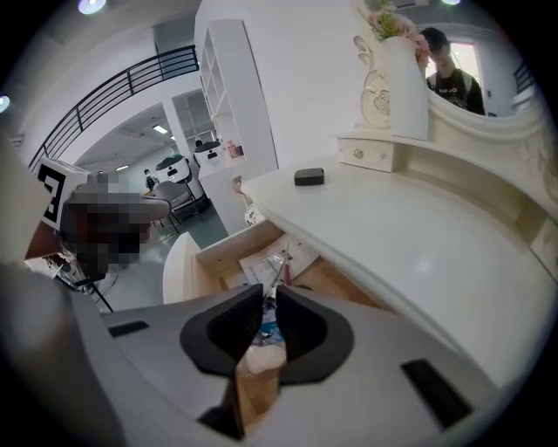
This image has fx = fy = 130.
Please compute the straight-line distance between pixel (263,257) and pixel (169,175). Measure in m. Tell me briefly. -> Roughly 2.33 meters.
Tell me how much more distant pixel (184,198) is than pixel (265,261). Measure in m. Answer in a sentence. -> Pixel (184,198) sits 1.40 meters further back.
Please report the distance between the lens and pixel (156,272). Measure in m. Answer in a sentence. -> That's 1.31 meters.
camera to pixel (263,257) distance pls
Measure in m. Tell me briefly. -> About 0.31 meters from the camera.
In this picture, how far from the camera is pixel (208,204)? Measure in m. Answer in a sentence. -> Pixel (208,204) sits about 2.27 meters away.
